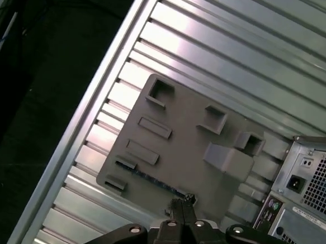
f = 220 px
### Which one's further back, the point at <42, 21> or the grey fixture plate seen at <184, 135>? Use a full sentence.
Seen from the camera, of the point at <42, 21> and the grey fixture plate seen at <184, 135> the further one is the point at <42, 21>.

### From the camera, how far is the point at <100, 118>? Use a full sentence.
The image puts the point at <100, 118> at a depth of 37.8 centimetres.

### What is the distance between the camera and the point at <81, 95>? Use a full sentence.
The depth of the point at <81, 95> is 118.3 centimetres.

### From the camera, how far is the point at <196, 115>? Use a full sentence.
The range from the camera to the point at <196, 115> is 37.0 centimetres.

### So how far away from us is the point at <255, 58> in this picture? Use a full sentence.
The distance between the lens and the point at <255, 58> is 38.0 centimetres.

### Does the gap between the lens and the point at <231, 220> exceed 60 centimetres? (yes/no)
No.

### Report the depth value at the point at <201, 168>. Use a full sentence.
Relative to the camera, the point at <201, 168> sits at a depth of 36.7 centimetres.

